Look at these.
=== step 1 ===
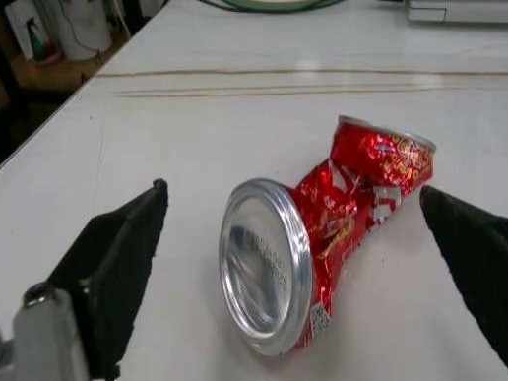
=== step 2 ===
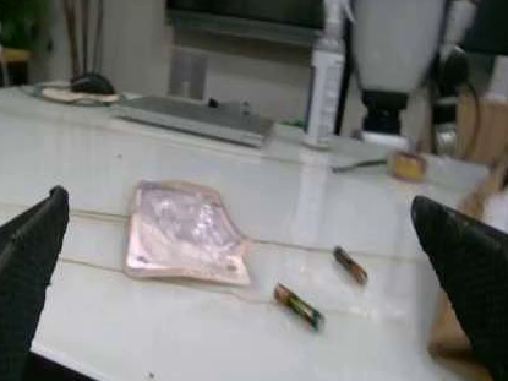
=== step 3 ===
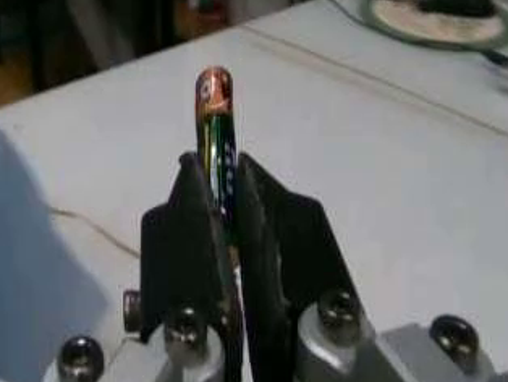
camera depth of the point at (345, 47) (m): 0.730
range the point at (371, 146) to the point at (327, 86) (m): 0.113
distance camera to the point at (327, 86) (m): 0.643
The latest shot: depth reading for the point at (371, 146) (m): 0.551
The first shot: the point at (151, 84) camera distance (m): 0.303
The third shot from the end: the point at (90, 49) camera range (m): 2.193
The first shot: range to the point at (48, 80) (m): 2.100
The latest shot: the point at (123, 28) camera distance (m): 2.095
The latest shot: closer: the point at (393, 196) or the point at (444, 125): point at (393, 196)
